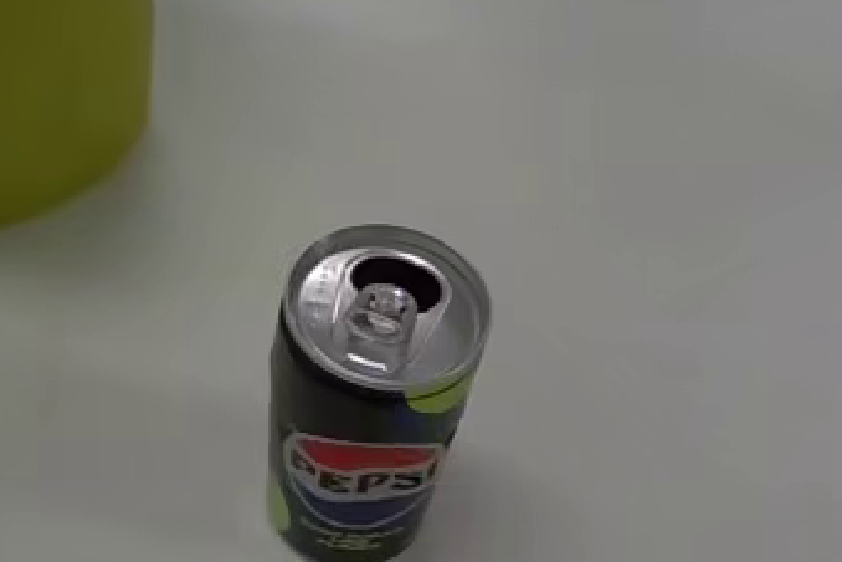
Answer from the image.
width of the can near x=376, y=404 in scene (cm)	5
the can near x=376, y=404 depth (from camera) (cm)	23
